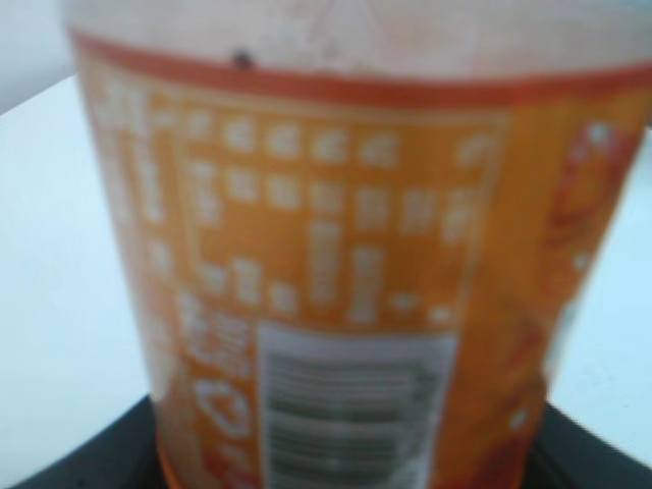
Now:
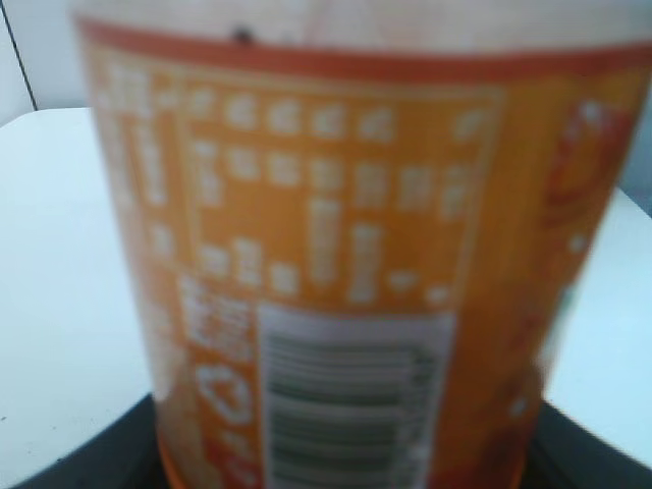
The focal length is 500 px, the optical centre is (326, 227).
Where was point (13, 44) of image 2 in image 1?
out of view
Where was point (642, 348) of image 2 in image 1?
out of view
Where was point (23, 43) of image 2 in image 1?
out of view
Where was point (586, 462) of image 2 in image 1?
on the gripper
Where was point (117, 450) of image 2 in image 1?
on the gripper
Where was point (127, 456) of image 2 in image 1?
on the gripper
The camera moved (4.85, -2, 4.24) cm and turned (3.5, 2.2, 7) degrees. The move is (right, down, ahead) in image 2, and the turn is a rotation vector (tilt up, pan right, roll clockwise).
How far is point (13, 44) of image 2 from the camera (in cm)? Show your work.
In image 1: out of view, so can't triangulate
Depth ≈ 56.3 cm
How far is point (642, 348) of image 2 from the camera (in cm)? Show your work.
In image 1: out of view, so can't triangulate
Depth ≈ 23.4 cm
